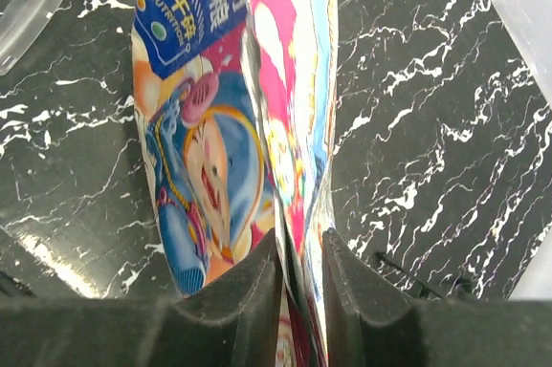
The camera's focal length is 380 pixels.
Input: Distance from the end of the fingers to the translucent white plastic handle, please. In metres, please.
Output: Something like 0.343 meters.
